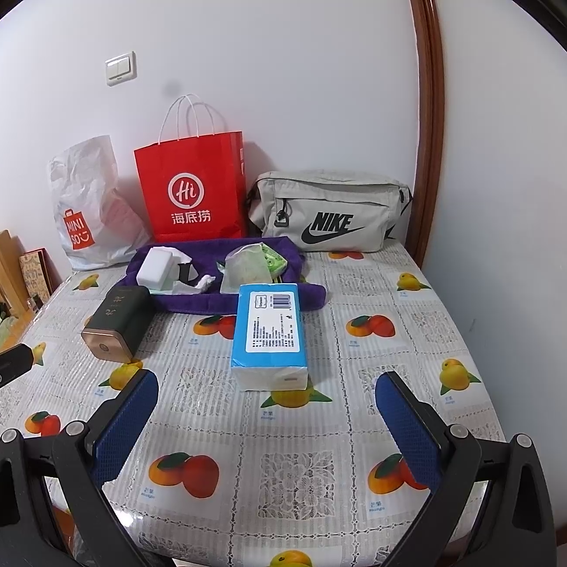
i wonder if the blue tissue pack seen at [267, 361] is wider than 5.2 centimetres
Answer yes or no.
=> Yes
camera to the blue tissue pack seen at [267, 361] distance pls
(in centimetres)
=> 30.0 centimetres
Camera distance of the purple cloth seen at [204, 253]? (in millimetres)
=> 600 millimetres
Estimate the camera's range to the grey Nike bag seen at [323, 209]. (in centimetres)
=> 55.0 centimetres
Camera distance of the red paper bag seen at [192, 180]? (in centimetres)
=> 52.8 centimetres
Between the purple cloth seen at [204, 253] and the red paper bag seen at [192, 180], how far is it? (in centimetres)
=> 16.9 centimetres
